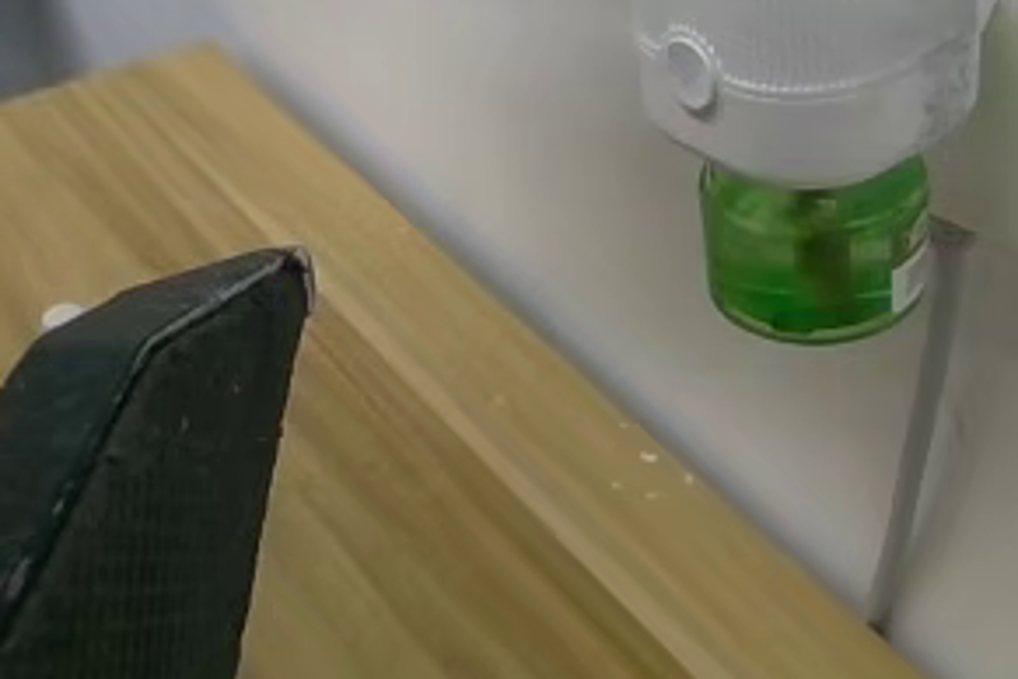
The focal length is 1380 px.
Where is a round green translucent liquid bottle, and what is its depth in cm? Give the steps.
Location: (802, 264)
Opposite edges: (707, 256), (927, 248)
Span in pixels = sqrt((927 - 707)^2 + (256 - 248)^2) = 220 px
True span: about 3.8 cm
Distance from the camera = focal length * true span / span in pixels = 1380 * 3.8 / 220 = 23.8 cm
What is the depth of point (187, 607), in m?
0.078
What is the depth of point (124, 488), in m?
0.070
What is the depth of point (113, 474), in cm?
6.9
